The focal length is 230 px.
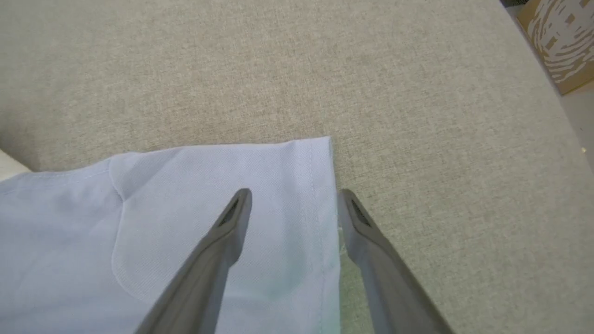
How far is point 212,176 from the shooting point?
13.3 centimetres

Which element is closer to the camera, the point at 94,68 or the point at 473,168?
the point at 473,168

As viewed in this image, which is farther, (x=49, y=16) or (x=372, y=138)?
(x=49, y=16)

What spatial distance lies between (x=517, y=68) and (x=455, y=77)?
0.162 feet

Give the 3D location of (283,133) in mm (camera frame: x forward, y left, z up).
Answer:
(142, 8, 21)

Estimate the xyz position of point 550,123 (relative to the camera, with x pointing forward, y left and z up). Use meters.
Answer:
(0.141, -0.166, 0.028)

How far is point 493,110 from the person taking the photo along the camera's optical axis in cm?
14.4

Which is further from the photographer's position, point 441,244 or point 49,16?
point 49,16

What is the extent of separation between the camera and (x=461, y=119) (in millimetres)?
143

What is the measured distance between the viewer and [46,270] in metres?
0.122

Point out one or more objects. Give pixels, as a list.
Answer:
- cardboard box (559,43)

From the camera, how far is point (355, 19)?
6.54 inches

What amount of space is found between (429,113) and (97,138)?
0.700ft

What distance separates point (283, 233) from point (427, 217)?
0.081 m

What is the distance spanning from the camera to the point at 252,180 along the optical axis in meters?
0.132

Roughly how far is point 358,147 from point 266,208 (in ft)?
0.214

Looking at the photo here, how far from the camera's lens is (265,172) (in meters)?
0.132

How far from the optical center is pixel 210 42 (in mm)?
162
